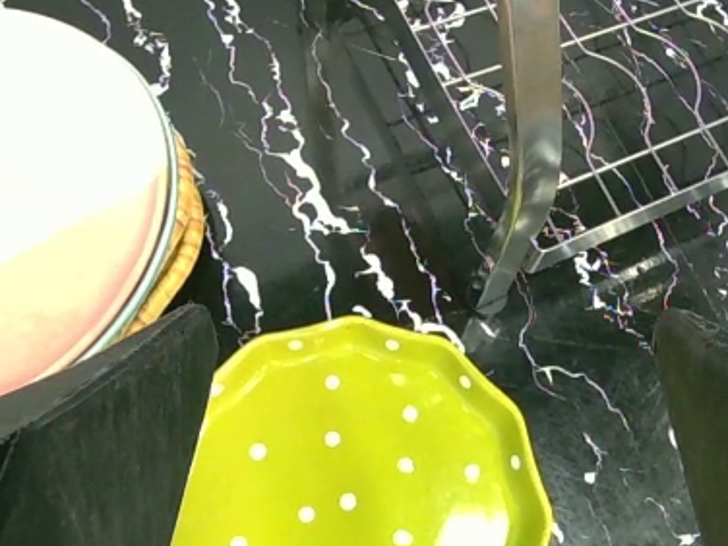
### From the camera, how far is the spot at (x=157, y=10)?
about 492 mm

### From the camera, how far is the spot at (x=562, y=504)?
about 386 mm

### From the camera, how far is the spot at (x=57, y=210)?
about 341 mm

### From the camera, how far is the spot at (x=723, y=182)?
about 445 mm

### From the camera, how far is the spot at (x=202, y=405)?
about 148 mm

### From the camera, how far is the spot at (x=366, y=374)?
about 398 mm

